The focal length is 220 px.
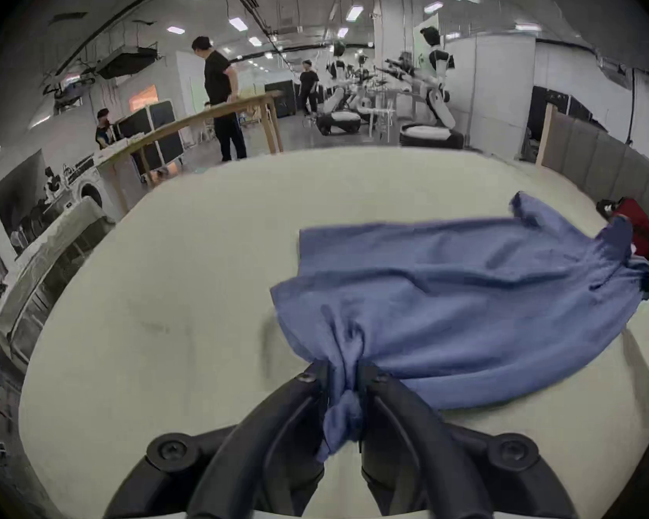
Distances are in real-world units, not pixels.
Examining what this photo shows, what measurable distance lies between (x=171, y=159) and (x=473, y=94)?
4806 mm

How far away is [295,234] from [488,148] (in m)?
3.15

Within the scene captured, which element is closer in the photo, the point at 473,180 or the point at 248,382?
the point at 248,382

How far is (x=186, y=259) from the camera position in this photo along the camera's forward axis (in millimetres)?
369

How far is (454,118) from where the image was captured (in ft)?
8.41

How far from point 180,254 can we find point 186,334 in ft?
0.69

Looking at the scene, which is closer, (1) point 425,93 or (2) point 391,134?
(1) point 425,93

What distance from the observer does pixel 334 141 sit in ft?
10.50

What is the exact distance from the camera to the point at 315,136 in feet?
11.35

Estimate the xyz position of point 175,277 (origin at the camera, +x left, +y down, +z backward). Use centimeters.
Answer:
(26.1, 3.0, -33.1)

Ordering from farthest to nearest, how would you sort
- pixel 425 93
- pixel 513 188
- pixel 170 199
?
pixel 425 93 > pixel 170 199 > pixel 513 188

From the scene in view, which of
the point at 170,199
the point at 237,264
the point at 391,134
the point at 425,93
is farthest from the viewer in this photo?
the point at 391,134

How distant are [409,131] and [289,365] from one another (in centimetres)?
248.0

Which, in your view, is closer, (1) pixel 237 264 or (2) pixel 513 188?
(1) pixel 237 264

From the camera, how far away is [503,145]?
1883mm

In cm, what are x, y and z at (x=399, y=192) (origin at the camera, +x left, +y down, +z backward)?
(-16.6, -15.2, -46.5)

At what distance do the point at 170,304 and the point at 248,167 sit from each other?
668 mm

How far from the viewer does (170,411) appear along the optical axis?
0.531 ft

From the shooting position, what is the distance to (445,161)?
65.6 centimetres

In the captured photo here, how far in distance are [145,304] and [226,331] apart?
190 mm

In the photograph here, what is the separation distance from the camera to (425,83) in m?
1.54

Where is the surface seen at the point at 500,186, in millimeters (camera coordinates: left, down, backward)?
(-503, -218, -481)

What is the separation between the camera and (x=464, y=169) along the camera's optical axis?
586 millimetres
